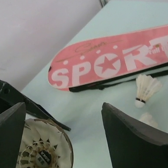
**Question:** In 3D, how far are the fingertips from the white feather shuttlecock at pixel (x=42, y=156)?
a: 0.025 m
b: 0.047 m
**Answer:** b

